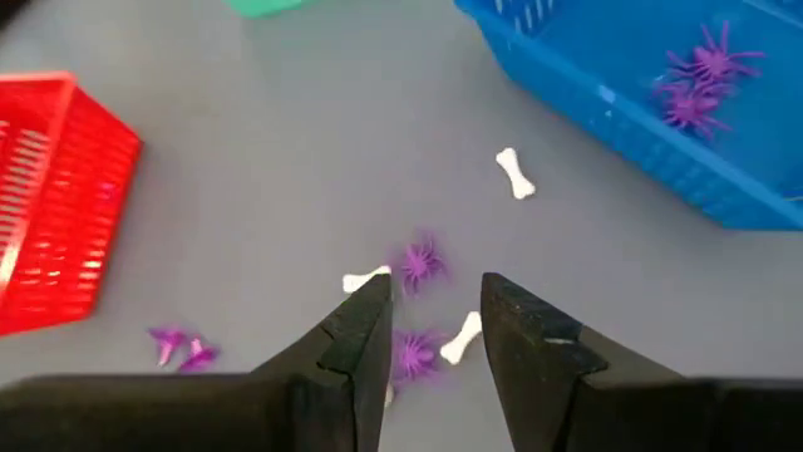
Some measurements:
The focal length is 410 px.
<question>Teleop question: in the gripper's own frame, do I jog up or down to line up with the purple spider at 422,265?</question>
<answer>down</answer>
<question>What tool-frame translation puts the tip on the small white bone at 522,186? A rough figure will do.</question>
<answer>4 cm to the right / 1 cm up / 9 cm forward</answer>
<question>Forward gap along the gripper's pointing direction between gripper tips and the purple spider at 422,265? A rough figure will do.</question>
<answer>approx. 8 cm</answer>
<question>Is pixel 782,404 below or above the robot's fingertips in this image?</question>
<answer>below</answer>
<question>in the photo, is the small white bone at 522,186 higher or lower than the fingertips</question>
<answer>higher</answer>
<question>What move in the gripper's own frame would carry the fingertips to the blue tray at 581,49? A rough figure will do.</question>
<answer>8 cm to the right / 7 cm up / 12 cm forward</answer>
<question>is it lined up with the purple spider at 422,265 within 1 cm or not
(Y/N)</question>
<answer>N</answer>
